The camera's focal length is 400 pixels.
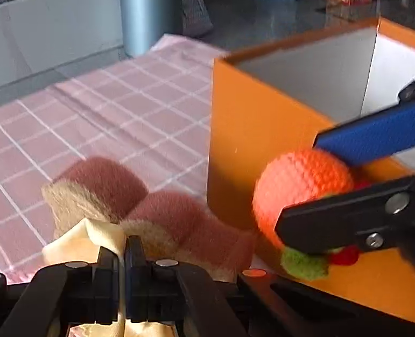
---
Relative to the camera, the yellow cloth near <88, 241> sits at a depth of 13.5 centimeters.
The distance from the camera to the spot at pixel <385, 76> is 36.2 centimeters.
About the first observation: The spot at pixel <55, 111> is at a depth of 40.3 centimeters.
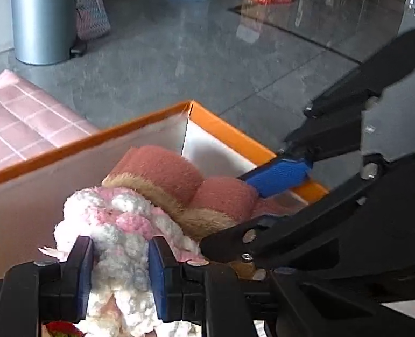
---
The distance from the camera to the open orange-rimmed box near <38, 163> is 20.8 centimeters.
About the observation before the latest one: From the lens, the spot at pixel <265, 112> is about 21.4 centimeters away.
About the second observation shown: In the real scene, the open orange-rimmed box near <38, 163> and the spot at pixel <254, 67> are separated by 150.1 centimeters, point to point.
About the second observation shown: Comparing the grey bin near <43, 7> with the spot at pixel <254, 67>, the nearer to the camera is the grey bin near <43, 7>.
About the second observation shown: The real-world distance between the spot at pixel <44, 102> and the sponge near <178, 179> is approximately 30.5 centimeters.
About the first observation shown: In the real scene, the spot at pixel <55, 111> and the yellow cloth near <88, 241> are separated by 30.6 centimeters, point to point.
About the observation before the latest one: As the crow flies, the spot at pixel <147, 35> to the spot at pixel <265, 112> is 137.1 centimeters.
